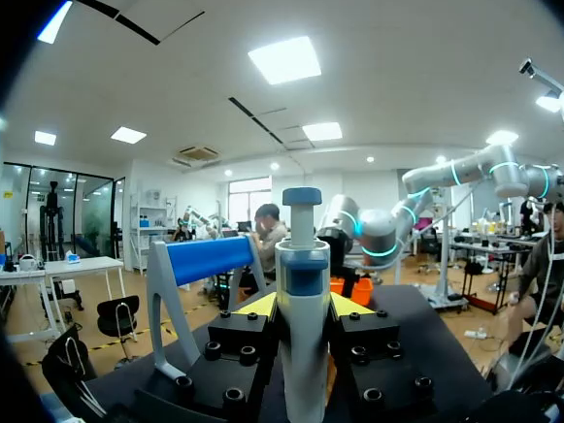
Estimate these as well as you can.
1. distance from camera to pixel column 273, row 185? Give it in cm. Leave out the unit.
597.8
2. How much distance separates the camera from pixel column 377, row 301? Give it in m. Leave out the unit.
0.662
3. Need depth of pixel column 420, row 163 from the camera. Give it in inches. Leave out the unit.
171.2
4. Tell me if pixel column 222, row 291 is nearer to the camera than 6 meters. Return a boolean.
True
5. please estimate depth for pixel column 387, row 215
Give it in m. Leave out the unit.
0.487
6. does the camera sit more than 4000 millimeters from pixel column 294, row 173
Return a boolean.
True
